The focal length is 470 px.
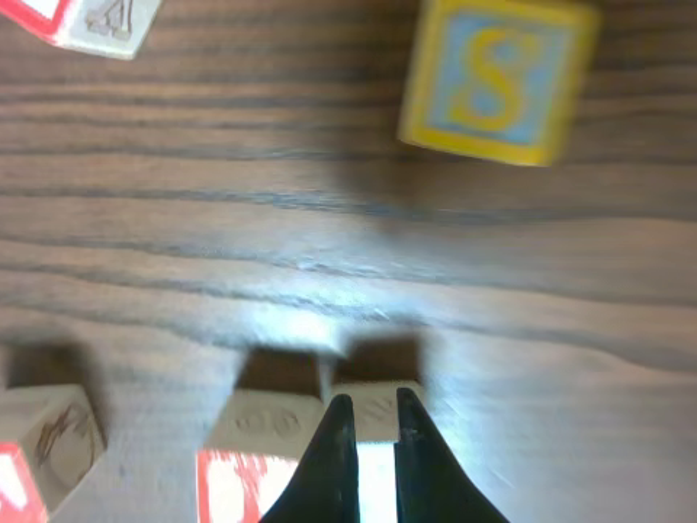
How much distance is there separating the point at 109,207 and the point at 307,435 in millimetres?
88

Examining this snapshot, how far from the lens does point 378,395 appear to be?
140 millimetres

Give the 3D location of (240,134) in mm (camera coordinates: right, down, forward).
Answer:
(-29, -35, 129)

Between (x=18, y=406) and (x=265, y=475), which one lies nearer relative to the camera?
(x=265, y=475)

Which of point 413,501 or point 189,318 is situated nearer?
point 413,501

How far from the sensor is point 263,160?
131 mm

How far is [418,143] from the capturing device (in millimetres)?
96

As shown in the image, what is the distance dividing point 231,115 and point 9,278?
3.57 inches

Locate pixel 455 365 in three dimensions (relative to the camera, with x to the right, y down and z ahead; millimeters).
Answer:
(33, 32, 144)

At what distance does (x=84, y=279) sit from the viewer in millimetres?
148

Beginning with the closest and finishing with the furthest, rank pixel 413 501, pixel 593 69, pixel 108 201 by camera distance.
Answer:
pixel 413 501 → pixel 593 69 → pixel 108 201

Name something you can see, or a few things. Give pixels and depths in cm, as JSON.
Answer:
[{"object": "block", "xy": [9, 458], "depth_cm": 13.4}]

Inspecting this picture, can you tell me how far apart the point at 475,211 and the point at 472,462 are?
8.4 cm

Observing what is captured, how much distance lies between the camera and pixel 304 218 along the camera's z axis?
13.5 centimetres

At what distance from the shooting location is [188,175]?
0.134 m

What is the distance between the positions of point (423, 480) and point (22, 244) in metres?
0.143

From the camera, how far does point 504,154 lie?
0.312 ft

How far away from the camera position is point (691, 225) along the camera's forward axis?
124mm
